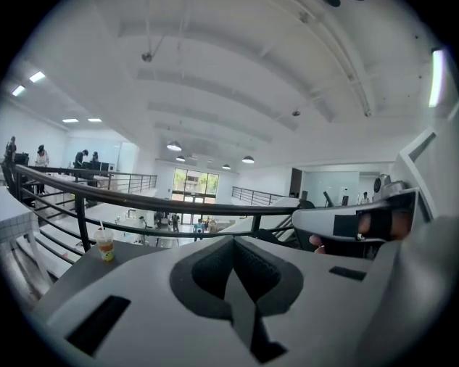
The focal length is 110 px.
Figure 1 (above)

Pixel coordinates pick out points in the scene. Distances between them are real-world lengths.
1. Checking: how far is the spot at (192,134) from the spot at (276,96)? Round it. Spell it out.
Three hundred ninety centimetres.
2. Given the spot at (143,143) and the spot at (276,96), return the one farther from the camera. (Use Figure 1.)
The spot at (143,143).
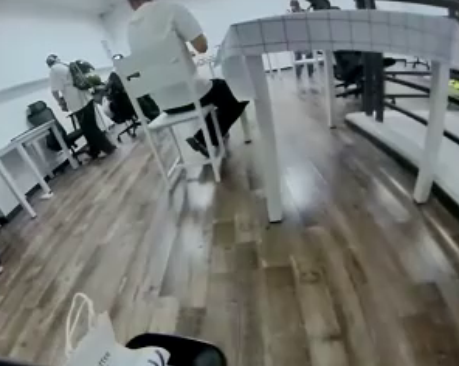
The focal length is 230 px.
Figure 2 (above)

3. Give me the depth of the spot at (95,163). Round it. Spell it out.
Two hundred seventy centimetres.
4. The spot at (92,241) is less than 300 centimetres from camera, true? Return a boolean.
True
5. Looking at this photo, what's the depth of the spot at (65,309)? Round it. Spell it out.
Seventy-four centimetres.
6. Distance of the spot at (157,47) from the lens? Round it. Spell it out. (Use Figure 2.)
One hundred twelve centimetres.
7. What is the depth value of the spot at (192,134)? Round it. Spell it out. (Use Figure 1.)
Four hundred eighty-five centimetres.
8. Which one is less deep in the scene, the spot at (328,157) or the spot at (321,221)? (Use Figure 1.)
The spot at (321,221).
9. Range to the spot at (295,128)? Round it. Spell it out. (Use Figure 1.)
Three hundred seventy-four centimetres.
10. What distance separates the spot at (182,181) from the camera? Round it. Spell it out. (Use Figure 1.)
Six hundred fifty-one centimetres.
